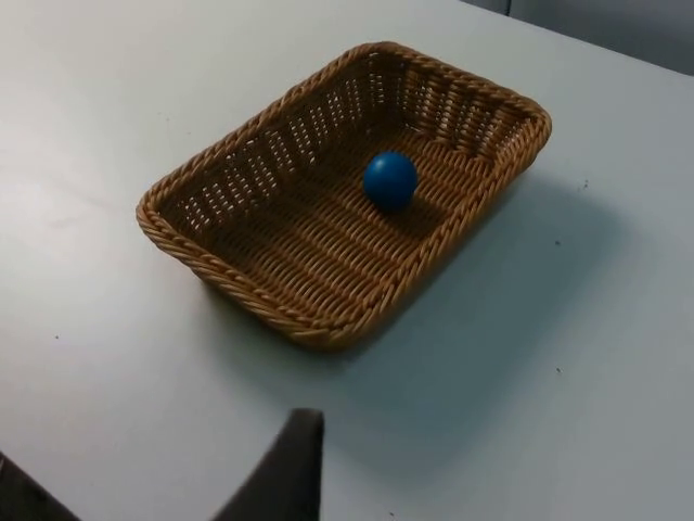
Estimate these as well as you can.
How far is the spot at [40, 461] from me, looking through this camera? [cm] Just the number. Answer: 41.0
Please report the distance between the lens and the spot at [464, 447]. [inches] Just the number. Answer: 16.4
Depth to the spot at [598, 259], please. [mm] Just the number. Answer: 522
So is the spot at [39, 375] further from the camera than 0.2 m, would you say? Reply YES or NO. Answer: YES
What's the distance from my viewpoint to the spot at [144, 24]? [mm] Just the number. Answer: 750
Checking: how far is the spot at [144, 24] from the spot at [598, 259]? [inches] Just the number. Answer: 21.8
